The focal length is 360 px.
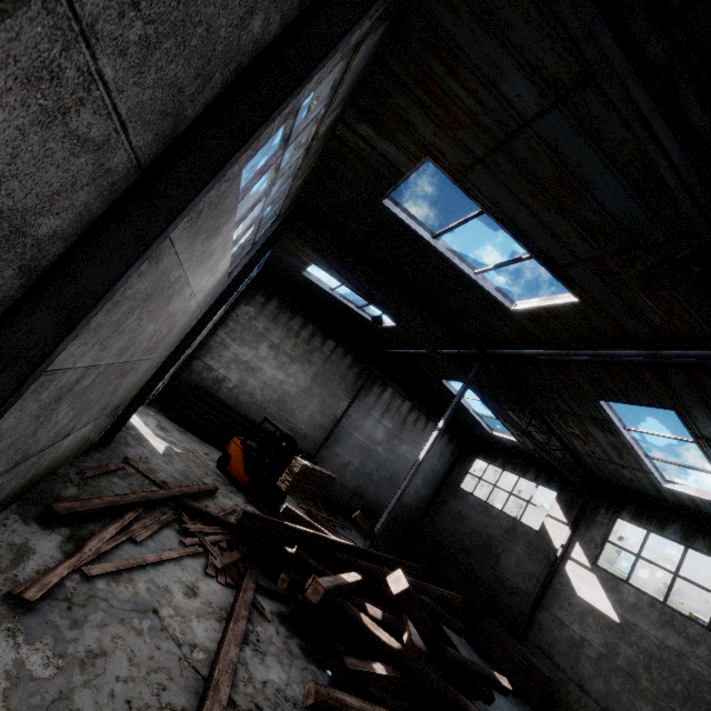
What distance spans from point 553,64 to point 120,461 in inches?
407

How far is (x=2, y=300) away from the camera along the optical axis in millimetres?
1554

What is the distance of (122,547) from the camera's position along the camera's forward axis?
561 centimetres

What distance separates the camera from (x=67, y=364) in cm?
287

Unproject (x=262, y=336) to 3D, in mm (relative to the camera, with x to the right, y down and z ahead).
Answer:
(-4640, -972, 17781)

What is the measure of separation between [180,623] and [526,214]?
8.32 metres

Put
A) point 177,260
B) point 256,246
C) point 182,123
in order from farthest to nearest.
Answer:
point 256,246, point 177,260, point 182,123

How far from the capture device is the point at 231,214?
4180 mm

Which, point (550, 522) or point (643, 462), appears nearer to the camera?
point (643, 462)

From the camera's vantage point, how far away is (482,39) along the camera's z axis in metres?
4.17

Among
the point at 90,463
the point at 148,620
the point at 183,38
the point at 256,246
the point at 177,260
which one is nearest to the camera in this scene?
the point at 183,38

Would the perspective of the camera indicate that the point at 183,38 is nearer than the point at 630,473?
Yes

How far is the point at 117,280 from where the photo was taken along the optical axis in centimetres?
178

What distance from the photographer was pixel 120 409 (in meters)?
8.12

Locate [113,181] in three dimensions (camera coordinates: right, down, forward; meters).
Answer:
(-1.12, -0.81, 1.65)

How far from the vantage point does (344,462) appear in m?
19.5

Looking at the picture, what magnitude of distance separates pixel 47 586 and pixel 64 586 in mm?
331

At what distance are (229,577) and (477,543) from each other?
14.6 meters

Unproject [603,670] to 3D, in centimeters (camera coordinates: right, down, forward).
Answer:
(787, 998, 1127)

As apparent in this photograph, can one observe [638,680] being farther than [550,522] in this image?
No

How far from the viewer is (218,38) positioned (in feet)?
5.18

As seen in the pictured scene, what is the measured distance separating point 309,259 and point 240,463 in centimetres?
781

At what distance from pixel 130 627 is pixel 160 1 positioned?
5931 mm
